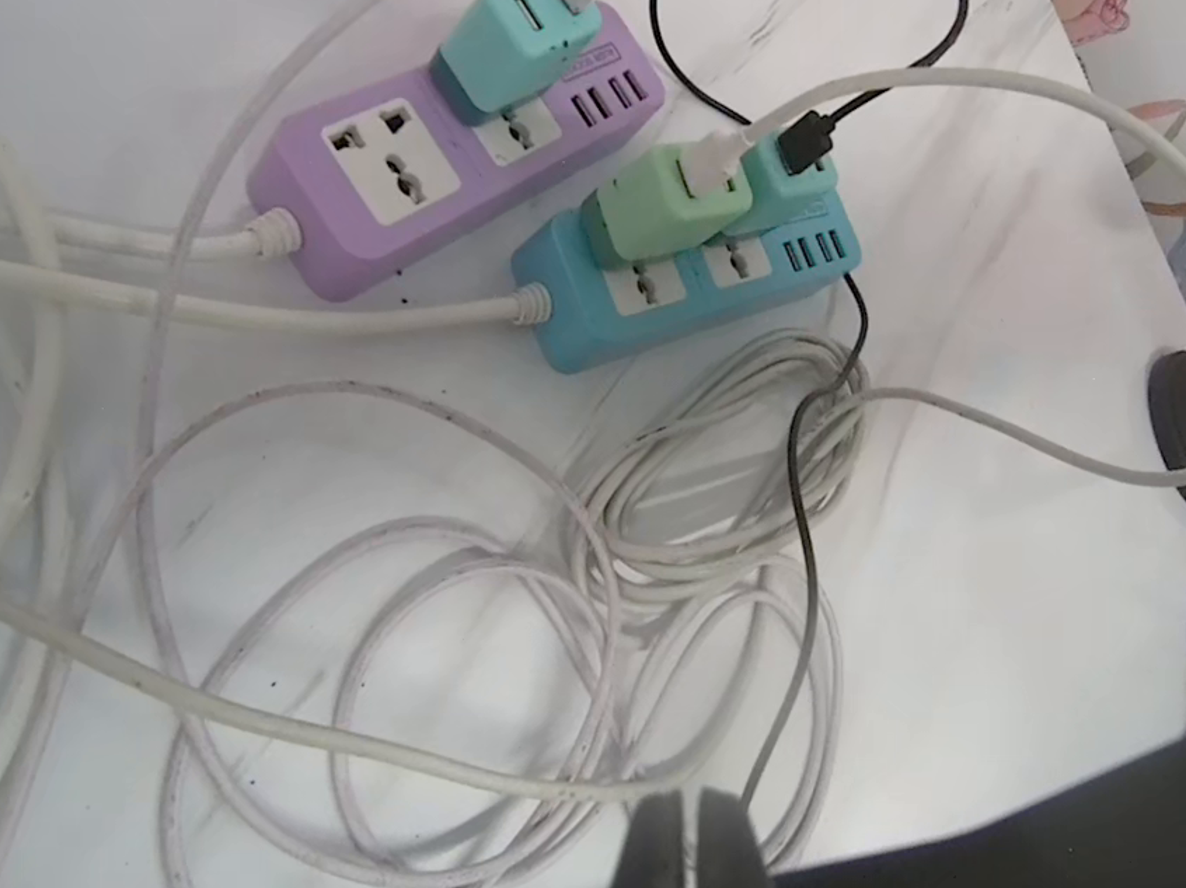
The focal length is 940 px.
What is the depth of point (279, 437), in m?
0.28
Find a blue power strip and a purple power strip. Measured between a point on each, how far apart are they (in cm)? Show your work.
Blue power strip: pixel (618, 311), depth ~ 33.0 cm
Purple power strip: pixel (386, 177), depth ~ 29.4 cm
Difference across the image ~ 8.0 cm
Depth difference = 33.0 - 29.4 = 3.6 cm
Total distance = sqrt(difference across the image**2 + depth difference**2) = sqrt(8.0**2 + 3.6**2) = 8.8 cm
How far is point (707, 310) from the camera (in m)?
0.36
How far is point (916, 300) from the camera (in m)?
0.49
